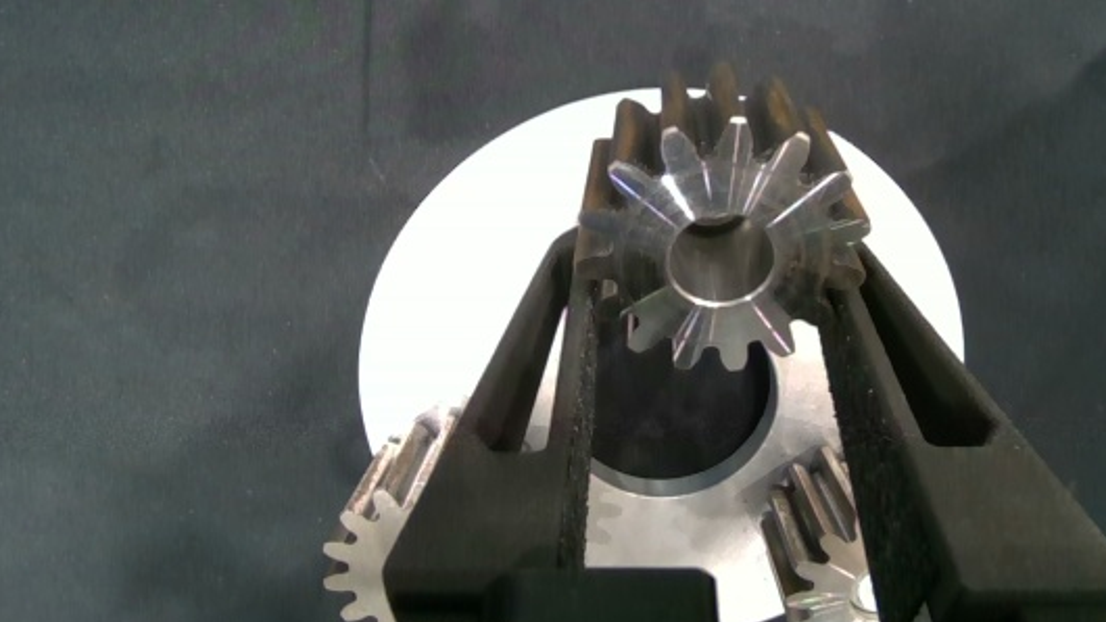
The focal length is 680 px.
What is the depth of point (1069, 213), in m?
0.152
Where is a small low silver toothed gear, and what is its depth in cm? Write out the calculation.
Pixel: (743, 241)
Edges: (690, 137), (777, 354)
Apparent size = sqrt((777 - 690)**2 + (354 - 137)**2) = 234 px
Actual size ~ 3.6 cm
Distance from the camera = focal length * actual size / apparent size = 680 * 3.6 / 234 = 10.5 cm
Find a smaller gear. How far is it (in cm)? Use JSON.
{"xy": [823, 575], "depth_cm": 13.6}
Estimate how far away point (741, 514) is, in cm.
16.1
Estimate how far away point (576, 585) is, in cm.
6.0
